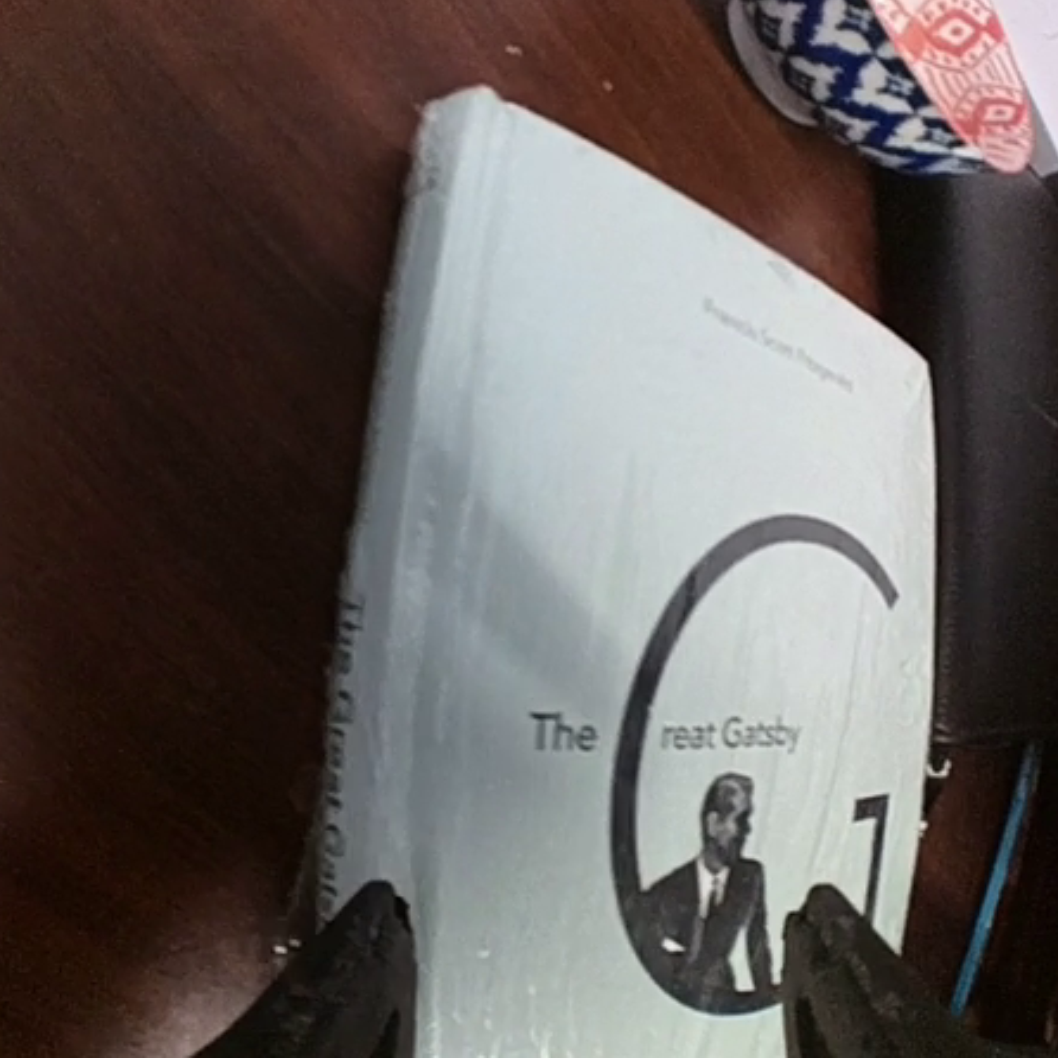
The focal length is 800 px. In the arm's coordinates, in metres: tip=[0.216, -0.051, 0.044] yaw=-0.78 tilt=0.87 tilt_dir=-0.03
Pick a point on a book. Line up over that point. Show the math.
Book: pixel (632, 677)
Going straight down, the gripper lands at: (524, 891)
Gap right in the image ≈ 0.020 m
Gap up in the image ≈ 0.031 m
Image right, in the arm's axes = (cos(yaw), sin(yaw)) = (cos(-0.78), sin(-0.78)) = (0.711, -0.703)
Image up, in the arm's axes = (-sin(yaw), cos(yaw)) = (0.703, 0.711)
Move = gap right * image right + gap up * image up = 0.020 * (0.711, -0.703) + 0.031 * (0.703, 0.711) = (0.036, 0.008) m
Target = tip + move = (0.216, -0.051) + (0.036, 0.008) = (0.252, -0.043) m
Distance to move = sqrt(0.036^2 + 0.008^2) = 0.037 m
Lined up before moving (within 0.02 m)? 0.037 >= 0.02, so no
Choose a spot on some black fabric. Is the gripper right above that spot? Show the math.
Black fabric: pixel (976, 257)
Going straight down, the gripper lands at: (524, 891)
Gap right in the image ≈ 0.166 m
Gap up in the image ≈ 0.150 m
Image right, in the arm's axes = (cos(yaw), sin(yaw)) = (cos(-0.78), sin(-0.78)) = (0.711, -0.703)
Image up, in the arm's axes = (-sin(yaw), cos(yaw)) = (0.703, 0.711)
Move = gap right * image right + gap up * image up = 0.166 * (0.711, -0.703) + 0.150 * (0.703, 0.711) = (0.223, -0.010) m
Target = tip + move = (0.216, -0.051) + (0.223, -0.010) = (0.439, -0.061) m
Distance to move = sqrt(0.223^2 + (-0.010)^2) = 0.223 m
Lined up (within 0.02 m)? 0.223 >= 0.02, so no
